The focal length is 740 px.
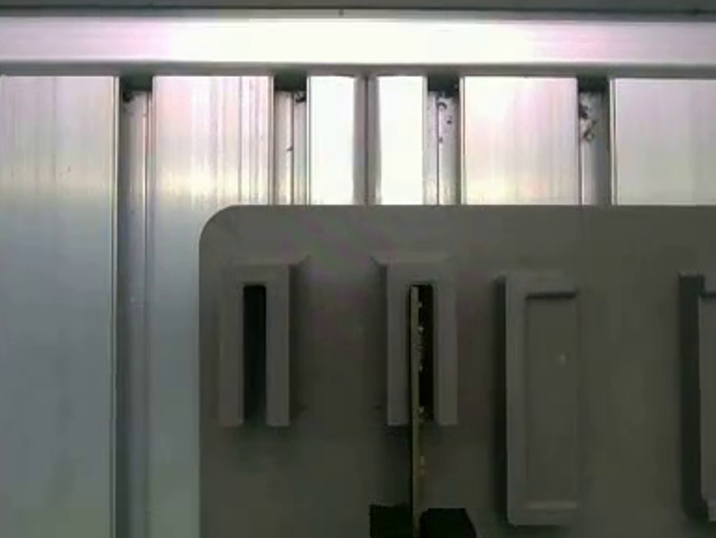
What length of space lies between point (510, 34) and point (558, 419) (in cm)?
9.9

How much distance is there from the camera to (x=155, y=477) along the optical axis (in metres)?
0.186

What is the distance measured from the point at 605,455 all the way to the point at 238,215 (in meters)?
0.108

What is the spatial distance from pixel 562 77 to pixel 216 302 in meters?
0.107

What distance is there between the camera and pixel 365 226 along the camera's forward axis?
0.183 m

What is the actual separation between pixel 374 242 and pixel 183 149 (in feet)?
0.180

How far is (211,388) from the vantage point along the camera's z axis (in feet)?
0.598

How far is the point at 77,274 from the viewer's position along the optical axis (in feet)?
0.616

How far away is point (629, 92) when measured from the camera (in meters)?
0.193

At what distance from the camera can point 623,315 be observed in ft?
0.600

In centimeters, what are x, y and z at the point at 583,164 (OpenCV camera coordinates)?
(5.9, -2.7, 19.3)

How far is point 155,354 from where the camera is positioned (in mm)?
187

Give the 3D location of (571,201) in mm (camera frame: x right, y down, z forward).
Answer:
(55, -17, 190)

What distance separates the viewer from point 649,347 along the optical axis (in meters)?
0.183

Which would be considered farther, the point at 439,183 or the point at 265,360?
the point at 439,183

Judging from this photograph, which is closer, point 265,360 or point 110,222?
point 265,360

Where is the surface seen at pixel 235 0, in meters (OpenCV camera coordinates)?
(-0.032, -0.070, 0.191)

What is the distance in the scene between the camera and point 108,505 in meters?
0.186

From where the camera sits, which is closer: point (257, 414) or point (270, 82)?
point (257, 414)

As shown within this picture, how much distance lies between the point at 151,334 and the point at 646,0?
0.157 metres

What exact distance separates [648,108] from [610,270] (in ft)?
0.151
